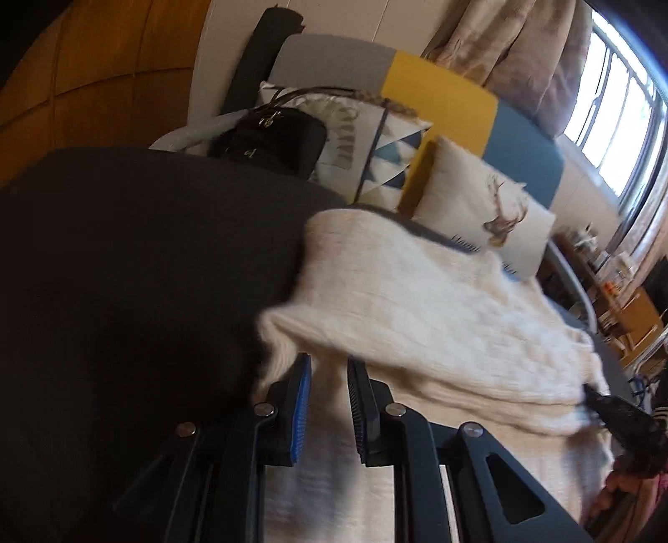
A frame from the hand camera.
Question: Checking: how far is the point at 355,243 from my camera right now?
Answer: approx. 17.7 cm

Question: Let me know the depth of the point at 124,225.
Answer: approx. 18.8 cm

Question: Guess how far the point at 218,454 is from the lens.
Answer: approx. 6.3 cm

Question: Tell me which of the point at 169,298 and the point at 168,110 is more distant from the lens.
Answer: the point at 168,110

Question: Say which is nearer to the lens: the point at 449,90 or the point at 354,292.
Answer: the point at 354,292

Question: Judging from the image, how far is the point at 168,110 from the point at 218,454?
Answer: approx. 138.1 cm

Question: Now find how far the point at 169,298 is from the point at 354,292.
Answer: approx. 12.5 cm

